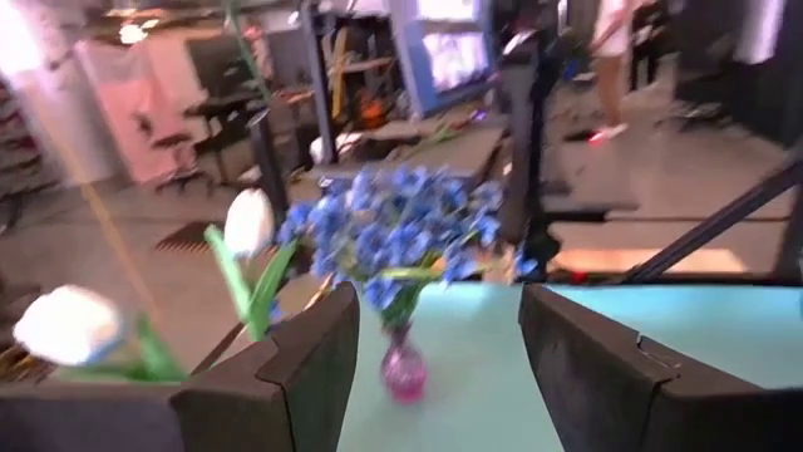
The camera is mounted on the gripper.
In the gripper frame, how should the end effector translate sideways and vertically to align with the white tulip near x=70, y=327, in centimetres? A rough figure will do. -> The alignment correction needed for the white tulip near x=70, y=327 in the gripper's own frame is 19 centimetres to the left and 7 centimetres down.
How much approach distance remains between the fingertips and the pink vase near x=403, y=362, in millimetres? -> The pink vase near x=403, y=362 is 323 millimetres ahead.
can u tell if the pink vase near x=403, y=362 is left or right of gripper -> My answer: left.
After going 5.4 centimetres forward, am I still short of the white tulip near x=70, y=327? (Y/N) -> Y
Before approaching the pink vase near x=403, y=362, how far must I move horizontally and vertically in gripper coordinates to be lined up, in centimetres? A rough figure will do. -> To center the pink vase near x=403, y=362 on the tool axis, the gripper moves 1 centimetre to the left and 27 centimetres down.
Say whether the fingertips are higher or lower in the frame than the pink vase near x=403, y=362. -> In the frame, the fingertips appear higher than the pink vase near x=403, y=362.
